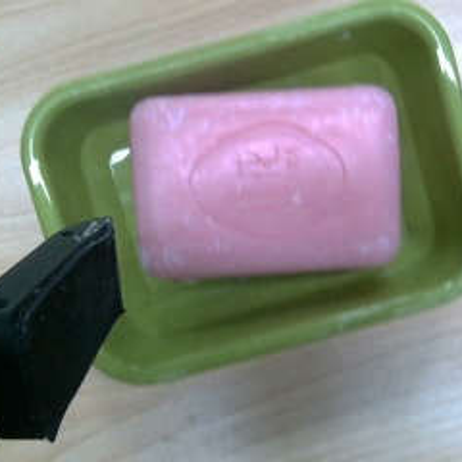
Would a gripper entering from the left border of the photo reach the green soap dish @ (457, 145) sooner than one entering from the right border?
no
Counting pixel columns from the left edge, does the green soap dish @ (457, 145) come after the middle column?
yes
